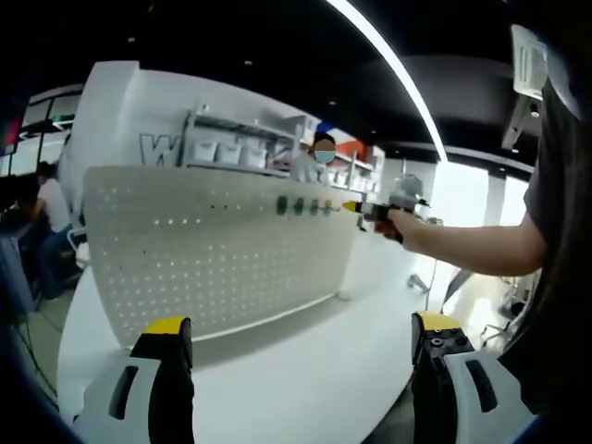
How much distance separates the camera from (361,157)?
4.612 metres

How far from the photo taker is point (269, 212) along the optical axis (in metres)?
0.408

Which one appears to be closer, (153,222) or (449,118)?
(153,222)

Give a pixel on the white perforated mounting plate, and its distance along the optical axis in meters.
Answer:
(213, 259), 0.348 meters

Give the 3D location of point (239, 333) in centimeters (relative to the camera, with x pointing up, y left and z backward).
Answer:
(-26.4, 14.7, -41.5)

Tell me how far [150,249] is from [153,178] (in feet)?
0.383

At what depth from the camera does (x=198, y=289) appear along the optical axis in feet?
1.108

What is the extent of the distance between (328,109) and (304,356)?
147.51 inches

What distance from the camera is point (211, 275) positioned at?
0.351m

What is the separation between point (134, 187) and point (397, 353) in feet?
2.181

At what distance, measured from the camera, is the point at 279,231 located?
441 mm

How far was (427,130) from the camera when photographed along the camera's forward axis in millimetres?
3195

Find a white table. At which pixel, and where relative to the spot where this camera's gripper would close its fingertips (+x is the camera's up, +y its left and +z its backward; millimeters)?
(305, 379), offset (-261, -16, -184)

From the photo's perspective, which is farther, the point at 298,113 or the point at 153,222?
the point at 298,113

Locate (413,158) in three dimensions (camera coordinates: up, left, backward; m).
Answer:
(2.038, -3.489, -4.981)

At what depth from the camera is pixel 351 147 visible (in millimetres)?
4422

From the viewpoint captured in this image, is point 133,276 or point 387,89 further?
point 387,89

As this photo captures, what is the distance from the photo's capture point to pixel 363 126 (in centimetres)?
370.4

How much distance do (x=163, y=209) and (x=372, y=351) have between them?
0.550 meters
